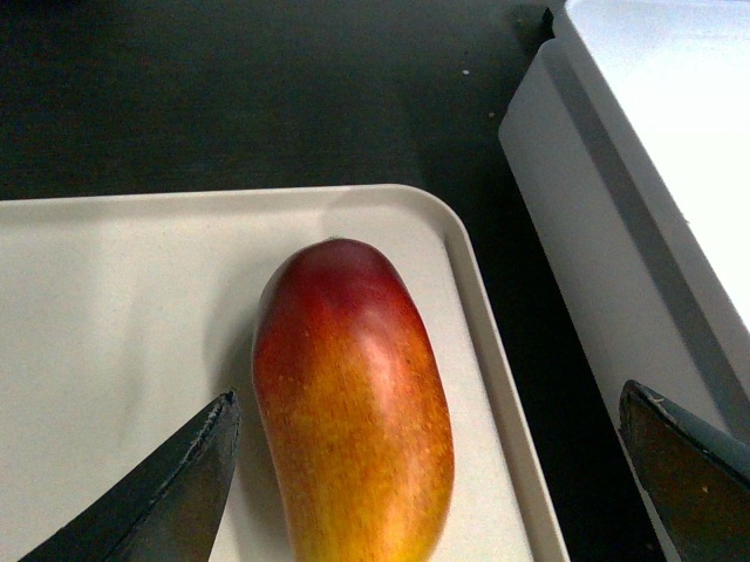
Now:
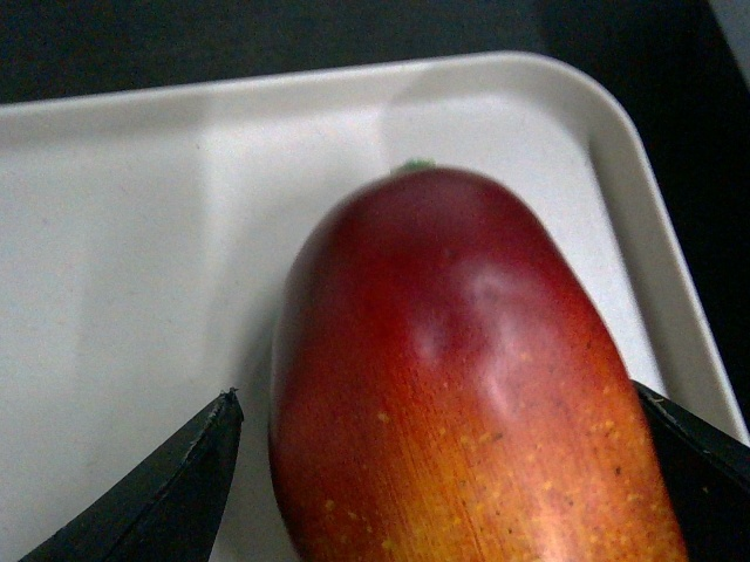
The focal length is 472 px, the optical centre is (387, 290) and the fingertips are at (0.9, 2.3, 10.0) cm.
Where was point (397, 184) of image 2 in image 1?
[323, 245]
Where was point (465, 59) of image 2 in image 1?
[371, 186]
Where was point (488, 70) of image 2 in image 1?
[384, 193]
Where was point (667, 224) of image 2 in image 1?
[480, 279]
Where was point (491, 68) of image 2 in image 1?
[386, 192]
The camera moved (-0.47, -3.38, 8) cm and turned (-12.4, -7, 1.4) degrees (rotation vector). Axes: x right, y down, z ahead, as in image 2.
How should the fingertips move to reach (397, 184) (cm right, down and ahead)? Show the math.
In image 1: (323, 245)
Lens distortion: small
Corrected for the turn = (323, 245) rotated by (12.4, 7, -1.4) degrees = (377, 140)
Parallax in y = 140 - 184 = -44 px
Pixels from centre = 140 - 290 = -150 px
Depth = (focal length * move down - pixels from centre * move ahead) / parallax = (472 * (-3.38) - (-150) * 8) / (-44) = (-1595.36 - (-1200)) / (-44) = -395.36 / (-44) = 9.0 cm
Right of the camera = (x - centre x) * depth / focal length = (397 - 387) * 9.0 / 472 = 0.2 cm
Down from the camera = (y - centre y) * depth / focal length = (184 - 290) * 9.0 / 472 = -2.0 cm
Offset = (right, down, depth) - fingertips = (0.2, -2.0, 9.0) - (0.9, 2.3, 10.0) = (-0.7, -4.3, -1.0) cm
Between the fingers? no
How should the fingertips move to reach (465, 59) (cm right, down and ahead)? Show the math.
In image 1: (371, 186)
Lens distortion: small
Corrected for the turn = (371, 186) rotated by (12.4, 7, -1.4) degrees = (426, 71)
Parallax in x = 426 - 465 = -39 px
Pixels from centre = 426 - 387 = 39 px
Depth = (focal length * move right - pixels from centre * move ahead) / parallax = (472 * (-0.47) - 39 * 8) / (-39) = (-221.84 - 312) / (-39) = -533.84 / (-39) = 13.7 cm
Right of the camera = (x - centre x) * depth / focal length = (465 - 387) * 13.7 / 472 = 2.3 cm
Down from the camera = (y - centre y) * depth / focal length = (59 - 290) * 13.7 / 472 = -6.7 cm
Offset = (right, down, depth) - fingertips = (2.3, -6.7, 13.7) - (0.9, 2.3, 10.0) = (1.4, -9.0, 3.7) cm
Between the fingers? no
